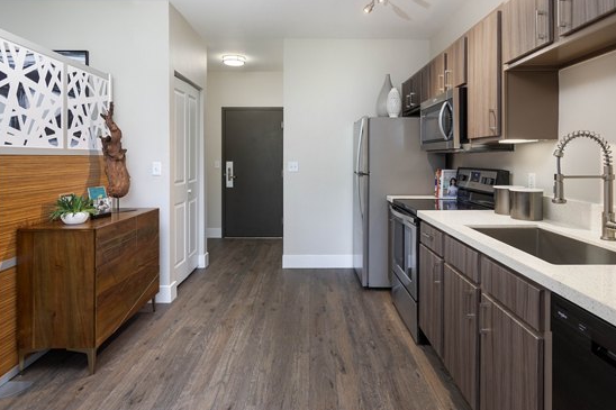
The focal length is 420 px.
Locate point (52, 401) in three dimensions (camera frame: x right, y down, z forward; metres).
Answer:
(-1.23, 0.94, 2.02)

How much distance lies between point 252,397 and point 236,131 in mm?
4776

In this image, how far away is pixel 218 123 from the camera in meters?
6.28

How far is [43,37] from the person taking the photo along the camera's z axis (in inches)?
134

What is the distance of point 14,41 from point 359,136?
8.72 feet

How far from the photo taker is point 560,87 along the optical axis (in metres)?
2.15

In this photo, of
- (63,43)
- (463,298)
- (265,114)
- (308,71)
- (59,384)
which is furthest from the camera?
(265,114)

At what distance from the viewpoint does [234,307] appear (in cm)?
336

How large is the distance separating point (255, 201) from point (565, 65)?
4.86m

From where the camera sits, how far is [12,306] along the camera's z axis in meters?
2.18

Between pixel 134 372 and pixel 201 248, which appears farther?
pixel 201 248

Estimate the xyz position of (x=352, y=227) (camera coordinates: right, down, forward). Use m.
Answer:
(0.48, 0.24, 4.51)

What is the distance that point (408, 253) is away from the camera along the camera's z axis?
2.85 metres

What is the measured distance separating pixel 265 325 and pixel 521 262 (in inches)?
81.1

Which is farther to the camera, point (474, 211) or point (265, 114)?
point (265, 114)

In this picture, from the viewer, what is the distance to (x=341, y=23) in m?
3.92

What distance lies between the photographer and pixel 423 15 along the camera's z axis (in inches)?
146

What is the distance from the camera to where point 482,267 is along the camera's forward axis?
5.35 feet

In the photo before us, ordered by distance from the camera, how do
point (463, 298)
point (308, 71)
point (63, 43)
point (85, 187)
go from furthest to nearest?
1. point (308, 71)
2. point (63, 43)
3. point (85, 187)
4. point (463, 298)

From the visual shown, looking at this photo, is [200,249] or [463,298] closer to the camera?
[463,298]

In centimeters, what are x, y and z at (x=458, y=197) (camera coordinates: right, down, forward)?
(120, -6, 332)

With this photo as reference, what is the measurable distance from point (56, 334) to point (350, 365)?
160 centimetres

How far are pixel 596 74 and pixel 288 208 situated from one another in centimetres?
313
